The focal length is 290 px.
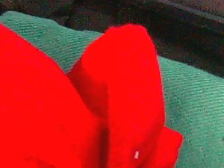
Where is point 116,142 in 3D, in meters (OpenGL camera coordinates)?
(0.001, -0.017, -0.087)

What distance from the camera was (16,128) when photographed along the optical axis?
0.330 feet

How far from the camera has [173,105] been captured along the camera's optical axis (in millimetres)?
123

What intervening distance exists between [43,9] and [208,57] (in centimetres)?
11.7

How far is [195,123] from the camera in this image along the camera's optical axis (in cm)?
11.8

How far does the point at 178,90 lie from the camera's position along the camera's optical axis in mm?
125

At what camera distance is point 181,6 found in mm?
161

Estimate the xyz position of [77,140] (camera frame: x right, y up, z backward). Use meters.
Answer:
(-0.012, -0.020, -0.101)

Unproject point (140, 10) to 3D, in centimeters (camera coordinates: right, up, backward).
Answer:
(1.8, 4.5, -18.2)

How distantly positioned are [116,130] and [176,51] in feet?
0.351

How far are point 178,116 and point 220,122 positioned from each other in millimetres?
17

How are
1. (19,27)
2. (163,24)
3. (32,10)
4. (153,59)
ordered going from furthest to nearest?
(32,10) > (163,24) > (19,27) > (153,59)

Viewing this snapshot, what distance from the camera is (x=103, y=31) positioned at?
200 mm

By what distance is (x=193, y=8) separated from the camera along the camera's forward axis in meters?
0.159

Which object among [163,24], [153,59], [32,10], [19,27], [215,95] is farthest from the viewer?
[32,10]

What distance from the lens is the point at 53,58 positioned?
0.140 metres

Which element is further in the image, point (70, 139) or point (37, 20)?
point (37, 20)

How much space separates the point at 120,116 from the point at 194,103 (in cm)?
4.5

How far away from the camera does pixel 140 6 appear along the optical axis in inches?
7.02

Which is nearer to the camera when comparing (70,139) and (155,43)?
(70,139)

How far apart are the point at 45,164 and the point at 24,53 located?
40 mm

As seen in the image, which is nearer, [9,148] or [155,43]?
[9,148]
